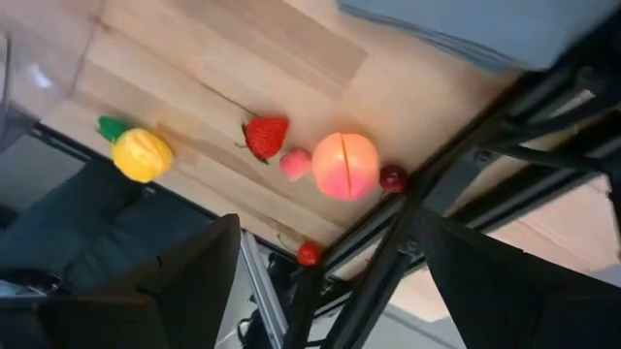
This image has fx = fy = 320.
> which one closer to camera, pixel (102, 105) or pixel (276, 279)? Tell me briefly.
That would be pixel (102, 105).
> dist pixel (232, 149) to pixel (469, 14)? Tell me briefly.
My estimate is 220 mm.
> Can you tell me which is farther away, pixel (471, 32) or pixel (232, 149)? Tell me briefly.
Pixel (232, 149), it's more distant.
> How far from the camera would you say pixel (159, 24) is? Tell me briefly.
Pixel (159, 24) sits about 231 mm away.
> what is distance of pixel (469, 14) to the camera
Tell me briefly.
Pixel (469, 14) sits about 156 mm away.
